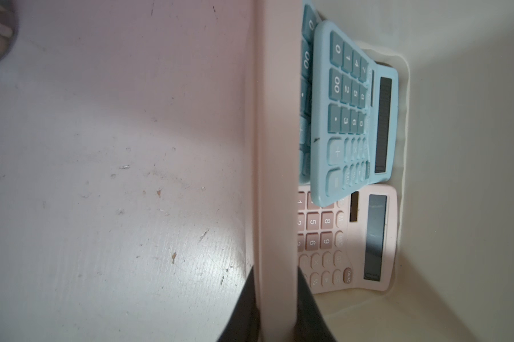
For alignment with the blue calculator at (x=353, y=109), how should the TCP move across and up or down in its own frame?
Aligning the claw with the blue calculator at (x=353, y=109) in the gripper's own frame takes 0.060 meters right and 0.059 meters up.
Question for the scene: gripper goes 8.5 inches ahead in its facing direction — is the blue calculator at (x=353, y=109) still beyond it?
No
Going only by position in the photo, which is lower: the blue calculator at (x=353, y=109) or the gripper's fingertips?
In the photo, the gripper's fingertips appear lower than the blue calculator at (x=353, y=109).
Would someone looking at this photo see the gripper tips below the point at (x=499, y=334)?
No.
